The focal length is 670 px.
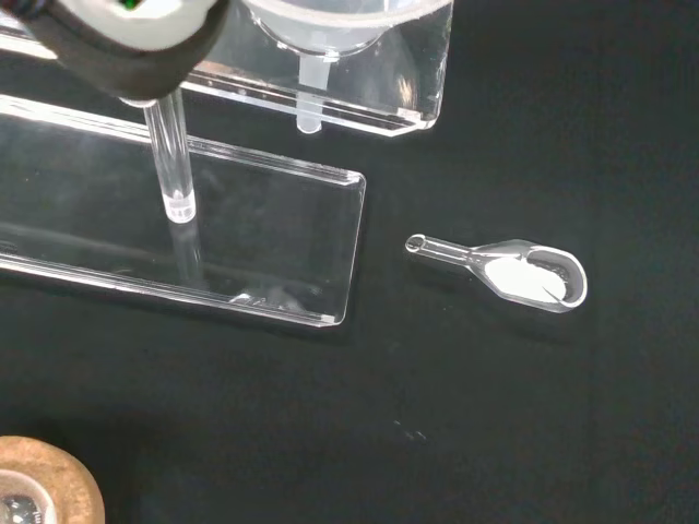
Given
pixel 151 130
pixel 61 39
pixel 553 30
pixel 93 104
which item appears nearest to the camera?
pixel 61 39

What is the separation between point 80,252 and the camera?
355mm

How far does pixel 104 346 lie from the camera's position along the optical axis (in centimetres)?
34.1

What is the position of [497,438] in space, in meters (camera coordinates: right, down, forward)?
(0.077, 0.094, 0.358)

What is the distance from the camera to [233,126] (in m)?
0.40

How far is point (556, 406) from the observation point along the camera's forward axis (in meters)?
0.37

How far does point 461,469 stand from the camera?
34.9cm

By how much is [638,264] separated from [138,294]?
0.29 metres

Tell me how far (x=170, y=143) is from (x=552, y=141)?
0.25m

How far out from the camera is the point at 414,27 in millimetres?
208

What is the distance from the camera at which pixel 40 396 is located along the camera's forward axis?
0.33m

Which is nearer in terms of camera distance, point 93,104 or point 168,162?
point 168,162

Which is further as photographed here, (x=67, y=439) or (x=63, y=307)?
(x=63, y=307)

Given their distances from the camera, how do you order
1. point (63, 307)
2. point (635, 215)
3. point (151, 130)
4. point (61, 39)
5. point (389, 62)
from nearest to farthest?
point (61, 39) < point (389, 62) < point (151, 130) < point (63, 307) < point (635, 215)

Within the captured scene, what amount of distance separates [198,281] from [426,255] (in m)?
0.13

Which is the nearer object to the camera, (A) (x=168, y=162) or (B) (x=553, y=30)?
(A) (x=168, y=162)

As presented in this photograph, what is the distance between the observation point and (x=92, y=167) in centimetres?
37.3

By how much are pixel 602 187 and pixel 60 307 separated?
0.33m

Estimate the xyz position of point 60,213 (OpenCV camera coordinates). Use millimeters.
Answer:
(-157, -27, 361)

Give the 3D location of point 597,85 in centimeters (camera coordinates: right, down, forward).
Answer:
(16.7, -12.1, 45.8)

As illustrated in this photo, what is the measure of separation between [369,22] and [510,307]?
0.835 feet

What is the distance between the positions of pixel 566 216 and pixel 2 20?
325mm

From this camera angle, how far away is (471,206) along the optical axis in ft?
1.34
